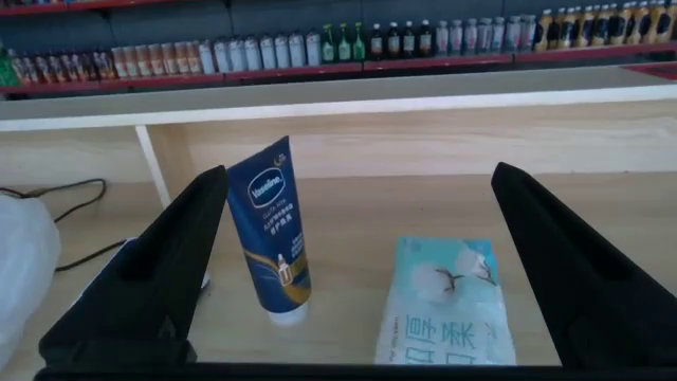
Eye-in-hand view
Could a parallel gripper set to 100 mm close around the tube near [261, 195]? Answer: yes
Q: distance between the tube near [261, 195] and the pale teal soft pack near [445, 321]? (in mm) Roughly is fine. Answer: roughly 190 mm
